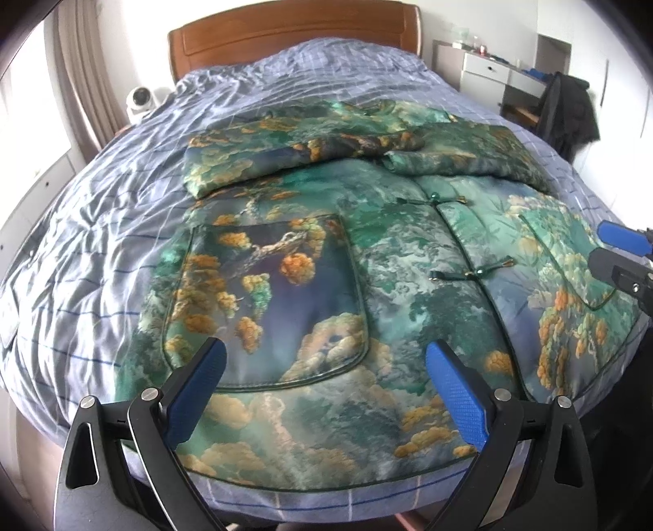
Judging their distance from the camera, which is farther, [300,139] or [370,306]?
[300,139]

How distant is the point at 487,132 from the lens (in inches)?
12.26

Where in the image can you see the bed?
(102, 245)

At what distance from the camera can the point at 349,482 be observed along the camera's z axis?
0.342 ft

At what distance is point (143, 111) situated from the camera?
131.4 centimetres

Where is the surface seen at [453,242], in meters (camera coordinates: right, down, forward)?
(0.116, -0.029, 0.207)

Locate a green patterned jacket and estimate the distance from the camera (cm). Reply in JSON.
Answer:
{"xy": [367, 286], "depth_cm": 17.5}

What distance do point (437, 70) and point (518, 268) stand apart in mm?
2140

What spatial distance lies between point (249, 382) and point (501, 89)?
7.169ft

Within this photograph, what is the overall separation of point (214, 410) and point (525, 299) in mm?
238

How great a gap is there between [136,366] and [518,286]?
11.55 inches

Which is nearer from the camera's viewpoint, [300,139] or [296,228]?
[296,228]

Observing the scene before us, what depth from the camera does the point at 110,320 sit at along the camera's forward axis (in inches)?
7.29

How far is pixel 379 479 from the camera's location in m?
0.105

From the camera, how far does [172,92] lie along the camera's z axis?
99.7 centimetres

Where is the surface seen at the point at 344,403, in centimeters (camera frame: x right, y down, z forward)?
(1.2, 7.2, 13.1)

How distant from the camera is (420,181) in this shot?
276 millimetres

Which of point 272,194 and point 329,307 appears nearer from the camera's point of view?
point 329,307

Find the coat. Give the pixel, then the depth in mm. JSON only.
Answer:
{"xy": [327, 266], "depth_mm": 183}

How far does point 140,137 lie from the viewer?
612 mm
